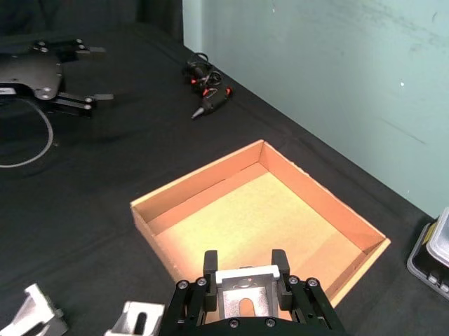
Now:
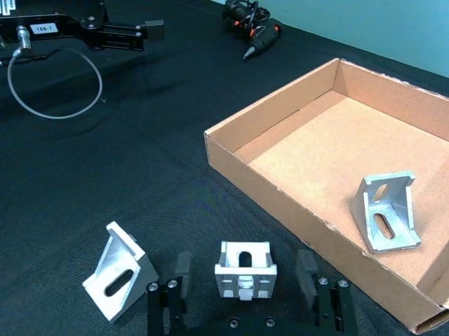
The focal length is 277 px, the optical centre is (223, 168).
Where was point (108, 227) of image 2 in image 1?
[27, 289]
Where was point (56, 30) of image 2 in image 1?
[14, 92]
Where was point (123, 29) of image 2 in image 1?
[75, 100]
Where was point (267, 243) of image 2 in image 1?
[163, 305]
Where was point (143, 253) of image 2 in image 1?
[50, 317]
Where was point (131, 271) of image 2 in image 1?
[42, 325]
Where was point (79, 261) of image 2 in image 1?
out of view
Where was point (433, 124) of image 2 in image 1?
[323, 210]
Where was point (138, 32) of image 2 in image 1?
[88, 105]
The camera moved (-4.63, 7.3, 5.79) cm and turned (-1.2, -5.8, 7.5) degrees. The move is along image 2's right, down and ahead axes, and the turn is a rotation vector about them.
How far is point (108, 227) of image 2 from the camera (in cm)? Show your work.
In image 1: (27, 289)
Lens distortion: small
Without the rotation = (27, 289) rotated by (1.2, 5.8, -7.5) degrees = (83, 296)
Shift in y = 296 − 227 = 69 px
Pixels from centre = 296 − 168 = 128 px
Depth = (focal length × move down − pixels from centre × move ahead) / shift = (277 × 7.3 − 128 × 5.79) / 69 = (2022.1 − 741.12) / 69 = 1280.98 / 69 = 18.6 cm
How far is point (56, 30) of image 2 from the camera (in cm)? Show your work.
In image 1: (14, 92)
Lens distortion: small
Without the rotation = (14, 92) rotated by (1.2, 5.8, -7.5) degrees = (46, 116)
Shift in y = 116 − 30 = 86 px
Pixels from centre = 116 − 168 = -52 px
Depth = (focal length × move down − pixels from centre × move ahead) / shift = (277 × 7.3 − (-52) × 5.79) / 86 = (2022.1 − (-301.08)) / 86 = 2323.18 / 86 = 27.0 cm
